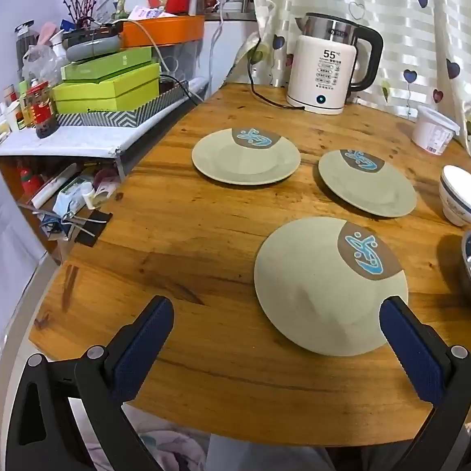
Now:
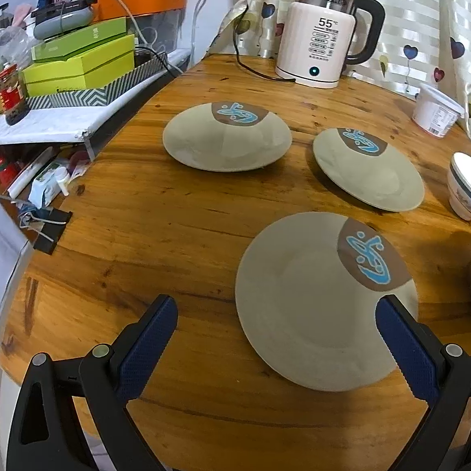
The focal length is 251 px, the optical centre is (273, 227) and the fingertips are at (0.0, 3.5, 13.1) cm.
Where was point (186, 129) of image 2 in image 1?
[211, 150]
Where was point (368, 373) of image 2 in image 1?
[366, 343]
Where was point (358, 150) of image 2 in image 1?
[358, 167]
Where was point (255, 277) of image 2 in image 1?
[268, 267]
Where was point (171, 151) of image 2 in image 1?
[199, 167]
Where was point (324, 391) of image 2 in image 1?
[329, 355]
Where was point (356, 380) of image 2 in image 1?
[356, 348]
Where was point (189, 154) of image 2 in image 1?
[214, 170]
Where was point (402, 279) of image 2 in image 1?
[394, 271]
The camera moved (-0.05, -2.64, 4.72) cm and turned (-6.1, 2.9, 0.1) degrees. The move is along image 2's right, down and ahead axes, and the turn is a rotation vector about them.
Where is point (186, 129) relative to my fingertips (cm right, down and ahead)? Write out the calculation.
Same point in image 1: (211, 150)
Lens distortion: too large to triangulate
Depth ≈ 27.2 cm
Right of the camera ≈ -10.5 cm
Down from the camera ≈ -11.7 cm
From the fingertips = (right, down, depth) − fingertips = (-10.5, -11.7, 27.2) − (0.0, 3.5, 13.1) = (-10.5, -15.2, 14.1) cm
Between the fingers? no
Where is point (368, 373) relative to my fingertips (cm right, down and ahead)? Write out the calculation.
Same point in image 1: (366, 343)
Lens distortion: too large to triangulate
Depth ≈ 14.4 cm
Right of the camera ≈ 6.6 cm
Down from the camera ≈ 10.2 cm
From the fingertips = (right, down, depth) − fingertips = (6.6, 10.2, 14.4) − (0.0, 3.5, 13.1) = (6.6, 6.7, 1.3) cm
Between the fingers? no
